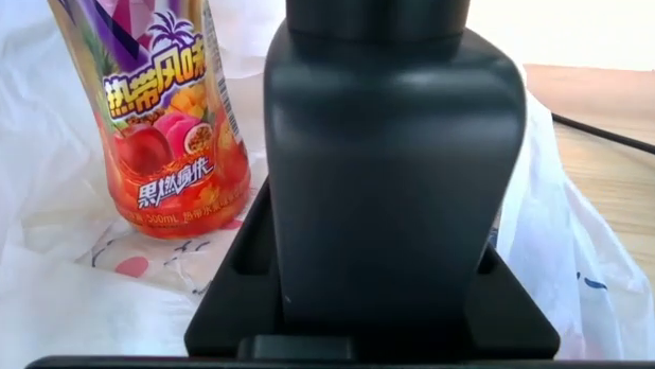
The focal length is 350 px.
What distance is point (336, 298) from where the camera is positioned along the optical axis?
6.5 cm

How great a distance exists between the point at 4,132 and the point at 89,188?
48 mm

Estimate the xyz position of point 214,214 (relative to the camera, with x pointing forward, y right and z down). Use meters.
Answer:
(0.174, -0.056, 0.015)

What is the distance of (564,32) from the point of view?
0.384 meters

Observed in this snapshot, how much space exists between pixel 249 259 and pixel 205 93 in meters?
0.088

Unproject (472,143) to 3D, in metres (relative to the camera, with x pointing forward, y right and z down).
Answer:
(0.049, 0.020, -0.006)

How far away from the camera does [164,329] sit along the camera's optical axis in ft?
0.438

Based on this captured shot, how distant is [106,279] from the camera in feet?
0.502

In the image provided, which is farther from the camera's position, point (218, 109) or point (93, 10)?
point (218, 109)

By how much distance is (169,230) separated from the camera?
0.551ft

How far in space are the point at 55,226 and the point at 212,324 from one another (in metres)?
0.134

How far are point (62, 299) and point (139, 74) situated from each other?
0.095 meters

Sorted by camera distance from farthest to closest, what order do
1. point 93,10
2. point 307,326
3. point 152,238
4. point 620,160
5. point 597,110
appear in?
point 597,110, point 620,160, point 152,238, point 93,10, point 307,326

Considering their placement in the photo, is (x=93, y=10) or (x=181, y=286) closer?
(x=93, y=10)

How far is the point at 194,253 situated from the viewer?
0.556ft

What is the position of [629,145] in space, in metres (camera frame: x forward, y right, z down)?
(0.248, 0.213, -0.027)

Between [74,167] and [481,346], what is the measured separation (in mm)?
185

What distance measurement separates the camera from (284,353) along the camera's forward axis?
6.2 centimetres

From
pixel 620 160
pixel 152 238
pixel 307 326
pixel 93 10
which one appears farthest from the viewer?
pixel 620 160

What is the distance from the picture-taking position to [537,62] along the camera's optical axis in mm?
404

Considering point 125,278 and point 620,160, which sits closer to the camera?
point 125,278

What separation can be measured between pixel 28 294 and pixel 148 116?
83 mm

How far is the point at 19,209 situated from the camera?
14.0 centimetres
